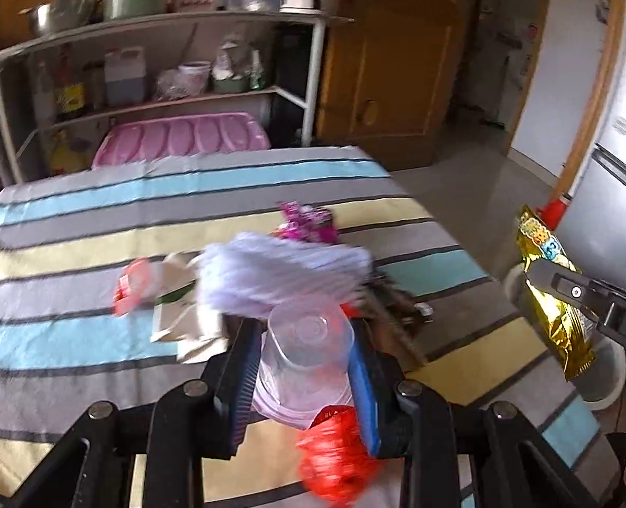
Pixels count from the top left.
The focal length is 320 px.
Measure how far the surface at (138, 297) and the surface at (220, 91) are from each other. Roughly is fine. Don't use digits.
One hundred twelve centimetres

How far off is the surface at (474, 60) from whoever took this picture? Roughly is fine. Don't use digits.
Two hundred fifty centimetres

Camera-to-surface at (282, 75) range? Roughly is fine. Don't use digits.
One hundred seventeen centimetres

